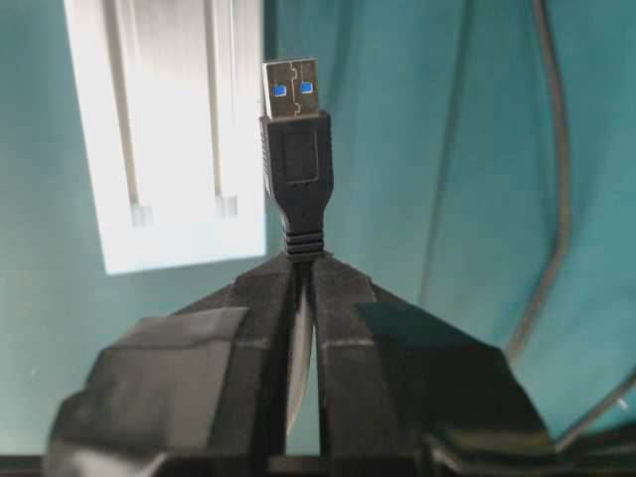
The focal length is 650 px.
Taking depth into account, what's the distance between point 559,148 and point 392,211 (centimetres)? Format: JSON -> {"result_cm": 8.4}
depth of point 520,247
[centimetres] Format: JSON -> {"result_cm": 32.6}
Which is farther from the spot the photo was taken from, point 564,438 or point 374,67? Format: JSON -> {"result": "point 564,438"}
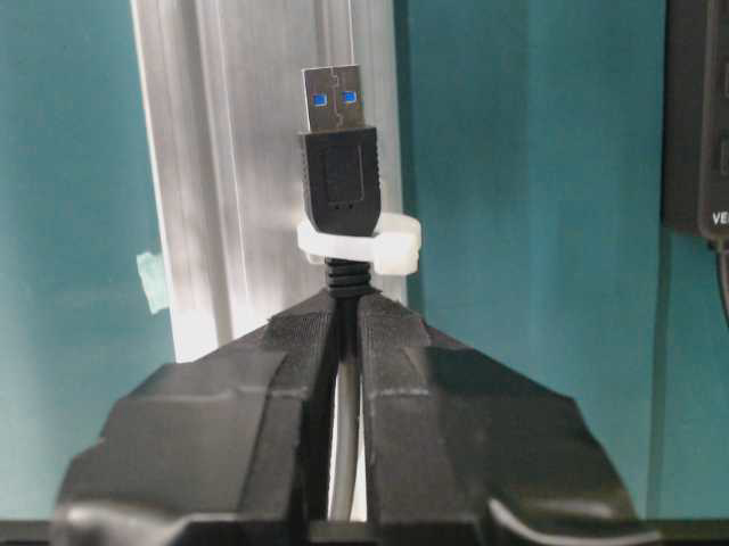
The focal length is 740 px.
Taking depth into account, what's the distance between point 496,40 and point 424,215 (centimetres)? Format: JSON -> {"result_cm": 5.1}
depth of point 309,266
[centimetres] Format: JSON -> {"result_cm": 19.0}
